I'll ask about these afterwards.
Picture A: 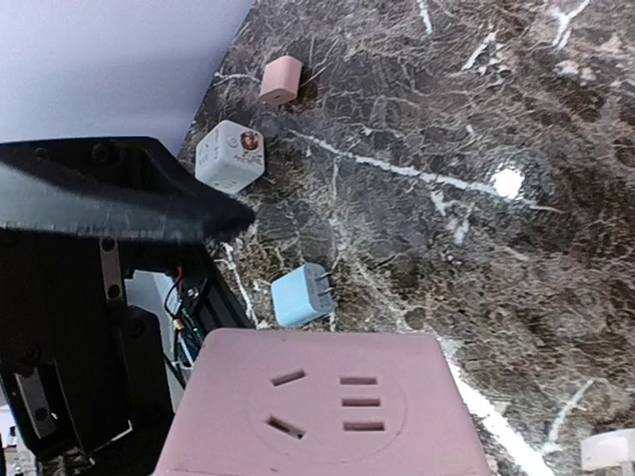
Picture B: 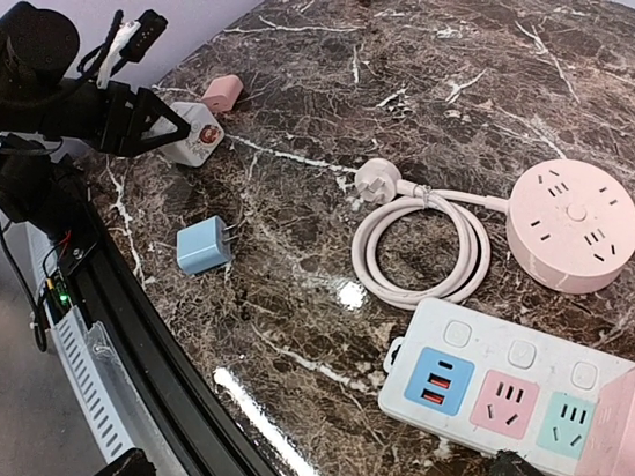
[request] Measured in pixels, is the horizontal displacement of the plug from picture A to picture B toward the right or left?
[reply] left
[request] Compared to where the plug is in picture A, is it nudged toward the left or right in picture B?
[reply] left
